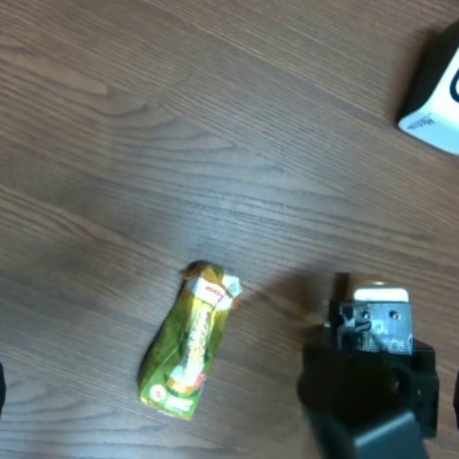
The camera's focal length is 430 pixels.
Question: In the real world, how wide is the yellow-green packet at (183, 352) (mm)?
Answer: about 55 mm

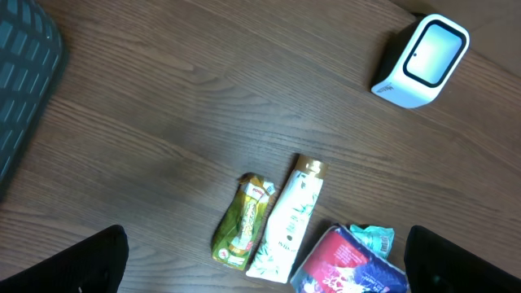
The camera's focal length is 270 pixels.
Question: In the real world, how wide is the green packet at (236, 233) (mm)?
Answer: about 57 mm

